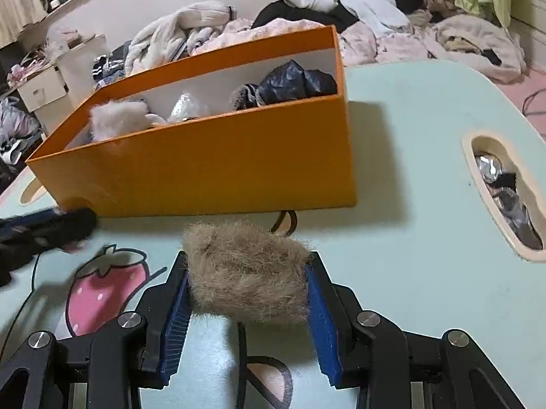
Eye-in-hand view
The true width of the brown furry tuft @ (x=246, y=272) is 3.9 cm.
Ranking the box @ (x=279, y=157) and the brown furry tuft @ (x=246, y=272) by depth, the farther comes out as the box.
